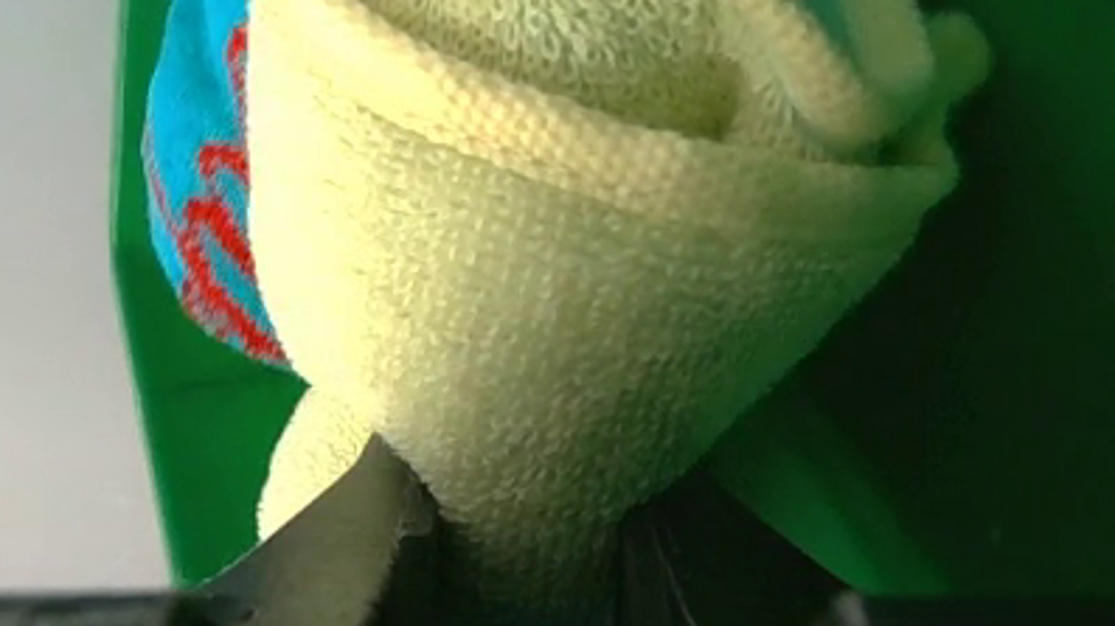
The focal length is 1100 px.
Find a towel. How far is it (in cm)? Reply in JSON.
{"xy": [582, 161], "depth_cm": 7.9}
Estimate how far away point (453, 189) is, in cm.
8.3
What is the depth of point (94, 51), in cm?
30.2
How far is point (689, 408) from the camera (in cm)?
9.4
